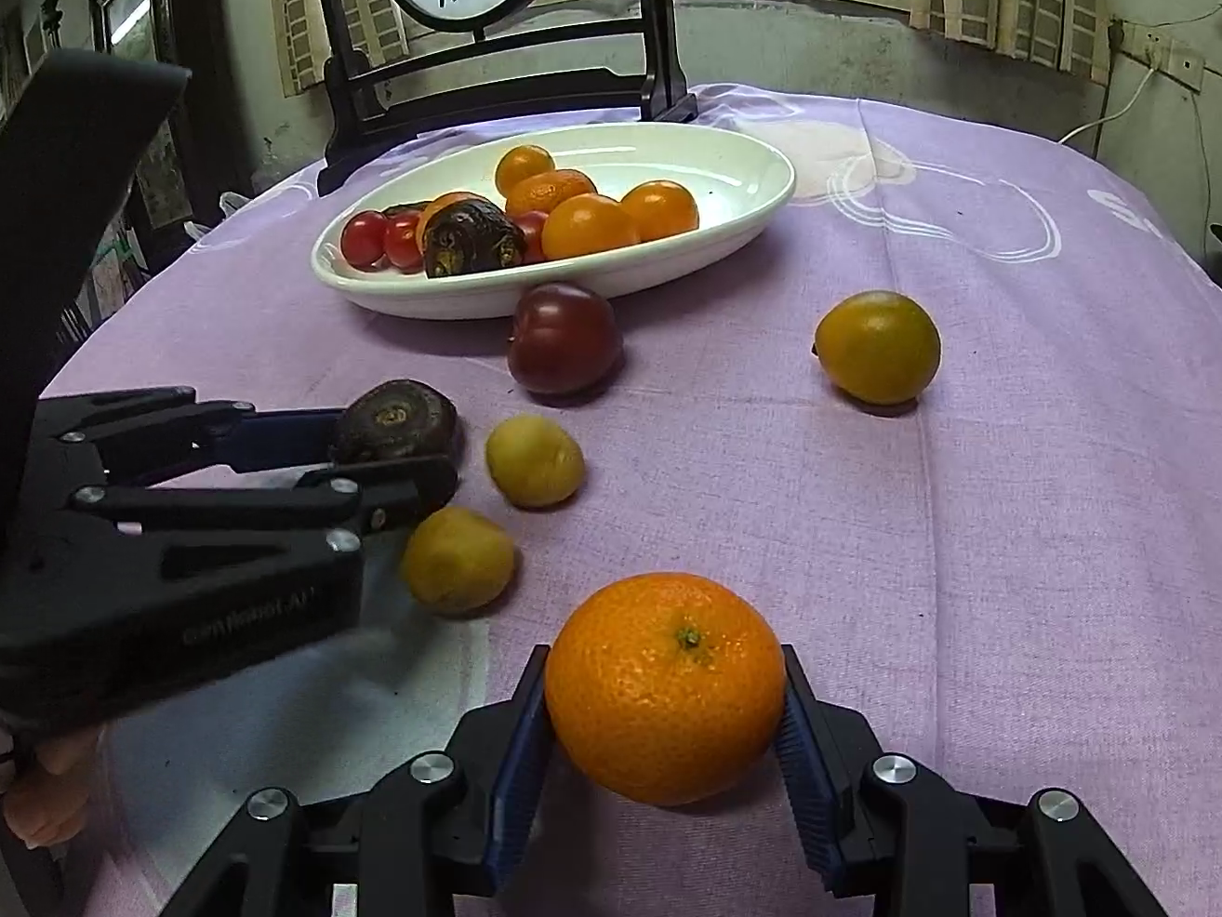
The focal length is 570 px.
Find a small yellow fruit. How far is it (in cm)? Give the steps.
Position in the image: (535, 463)
Edges: (503, 422), (564, 499)
Apparent size = √((564 - 503)² + (499 - 422)²) = 98 px
Physical size ≈ 2.7 cm
Depth = focal length × physical size / apparent size = 570 × 2.7 / 98 = 15.7 cm
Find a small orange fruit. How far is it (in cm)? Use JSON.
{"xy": [592, 223], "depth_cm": 19.1}
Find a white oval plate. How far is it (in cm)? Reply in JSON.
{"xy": [737, 178], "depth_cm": 28.8}
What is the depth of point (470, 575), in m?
0.130
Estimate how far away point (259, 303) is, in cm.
27.6
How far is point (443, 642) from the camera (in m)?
0.136
